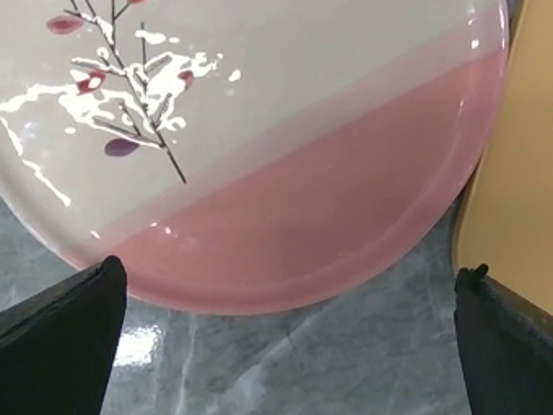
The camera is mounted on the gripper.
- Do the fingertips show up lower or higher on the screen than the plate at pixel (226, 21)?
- The fingertips are lower in the picture.
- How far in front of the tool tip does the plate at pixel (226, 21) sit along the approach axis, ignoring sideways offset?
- Still 13 cm.
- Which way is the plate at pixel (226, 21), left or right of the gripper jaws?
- Easy: left.
